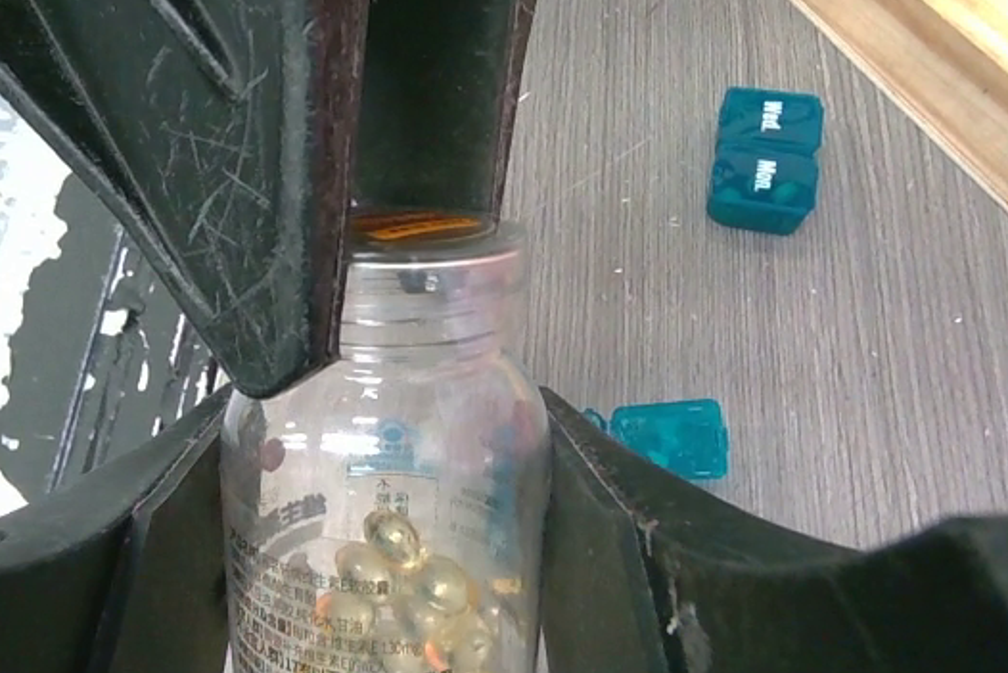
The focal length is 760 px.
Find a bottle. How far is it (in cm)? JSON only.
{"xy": [384, 486], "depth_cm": 9.5}
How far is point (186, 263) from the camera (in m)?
0.09
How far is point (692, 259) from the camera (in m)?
0.32
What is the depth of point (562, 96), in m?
0.36
